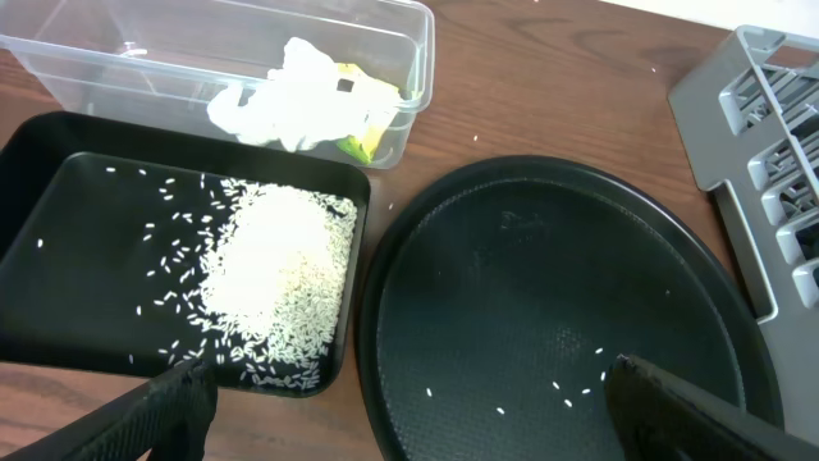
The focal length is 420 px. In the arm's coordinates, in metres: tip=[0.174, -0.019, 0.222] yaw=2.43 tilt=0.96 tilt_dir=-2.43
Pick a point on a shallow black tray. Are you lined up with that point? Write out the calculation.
Shallow black tray: at (74, 283)
Spot straight below the gripper: (345, 428)
Error right in the image ~ -0.206 m
Error up in the image ~ 0.094 m
Image right, in the arm's axes = (cos(yaw), sin(yaw)) = (cos(2.43), sin(2.43)) = (-0.757, 0.653)
Image up, in the arm's axes = (-sin(yaw), cos(yaw)) = (-0.653, -0.757)
Move = error right * image right + error up * image up = -0.206 * (-0.757, 0.653) + 0.094 * (-0.653, -0.757) = (0.095, -0.206) m
New position = tip + move = (0.174, -0.019) + (0.095, -0.206) = (0.269, -0.225) m
Distance to move = sqrt(0.095**2 + (-0.206)**2) = 0.227 m
Lined up (within 0.02 m)? 0.227 >= 0.02, so no
